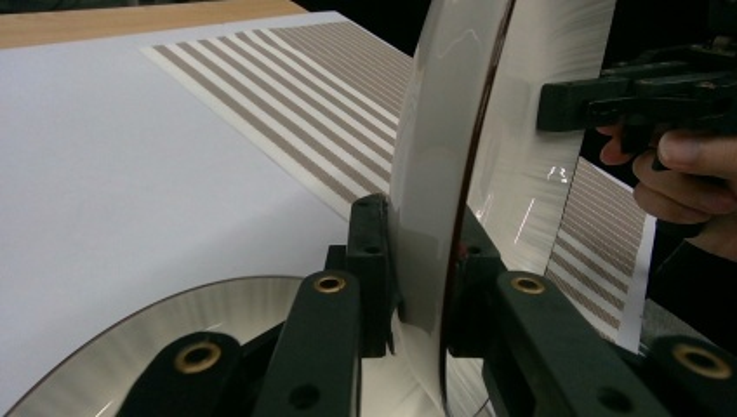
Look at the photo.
Operator: I'd like the distance from the camera to pixel (393,115). Tell me briefly.
Robot: Roughly 38.6 cm.
Operator: Give me the depth of pixel (40,70). Tell me briefly.
Robot: It's about 28.7 cm away.
Operator: how much farther is pixel (113,287) compared to pixel (338,346)
Tell me briefly.
Robot: It's 13.5 cm farther away.
